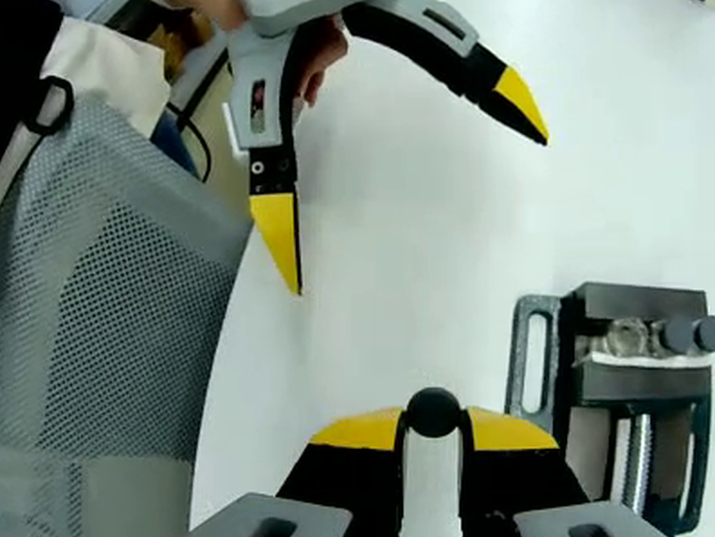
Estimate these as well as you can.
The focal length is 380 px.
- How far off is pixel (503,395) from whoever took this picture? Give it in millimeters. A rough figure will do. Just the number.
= 194
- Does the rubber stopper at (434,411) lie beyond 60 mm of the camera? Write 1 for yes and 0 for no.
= 1
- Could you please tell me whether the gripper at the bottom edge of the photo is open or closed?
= Closed around an object
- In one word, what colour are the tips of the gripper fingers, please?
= Yellow
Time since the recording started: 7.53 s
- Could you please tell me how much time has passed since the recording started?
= 7.53 s
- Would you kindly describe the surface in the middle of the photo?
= It is a smooth, plain white surface, like a tabletop.
